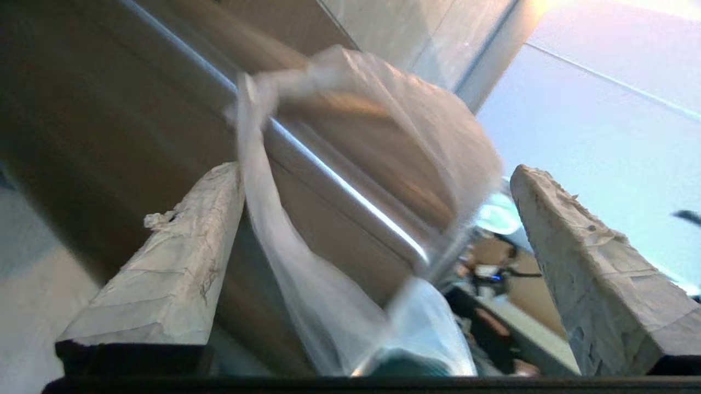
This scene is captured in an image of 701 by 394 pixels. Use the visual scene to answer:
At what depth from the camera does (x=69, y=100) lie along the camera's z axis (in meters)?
0.18

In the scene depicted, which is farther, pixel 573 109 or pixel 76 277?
pixel 573 109

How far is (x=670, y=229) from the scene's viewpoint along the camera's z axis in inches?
33.61

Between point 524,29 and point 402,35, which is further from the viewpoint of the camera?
point 524,29

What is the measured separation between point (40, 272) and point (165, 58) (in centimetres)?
30.4

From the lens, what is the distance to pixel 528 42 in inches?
40.52

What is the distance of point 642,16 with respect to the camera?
92.1cm

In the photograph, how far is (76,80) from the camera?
181 mm

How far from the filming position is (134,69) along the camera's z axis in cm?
18.2

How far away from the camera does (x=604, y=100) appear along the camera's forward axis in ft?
3.07

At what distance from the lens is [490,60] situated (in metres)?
1.11

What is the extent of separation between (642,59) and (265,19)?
101.0 centimetres

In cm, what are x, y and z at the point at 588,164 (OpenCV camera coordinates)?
(62.5, -9.3, 93.2)

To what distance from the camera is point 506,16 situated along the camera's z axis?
3.618 ft

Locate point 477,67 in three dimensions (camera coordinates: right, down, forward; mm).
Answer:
(401, -426, 1134)

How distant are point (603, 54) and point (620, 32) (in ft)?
0.22

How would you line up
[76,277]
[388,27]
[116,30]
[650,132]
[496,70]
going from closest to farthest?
[116,30] → [76,277] → [388,27] → [650,132] → [496,70]

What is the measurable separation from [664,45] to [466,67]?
48.2 cm

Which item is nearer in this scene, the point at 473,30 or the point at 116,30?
the point at 116,30

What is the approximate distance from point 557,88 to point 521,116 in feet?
0.39

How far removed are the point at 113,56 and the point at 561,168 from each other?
1.04 m

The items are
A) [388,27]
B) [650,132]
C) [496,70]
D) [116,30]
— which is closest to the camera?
[116,30]

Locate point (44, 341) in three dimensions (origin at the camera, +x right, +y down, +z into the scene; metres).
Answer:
(-0.353, 0.162, 0.402)
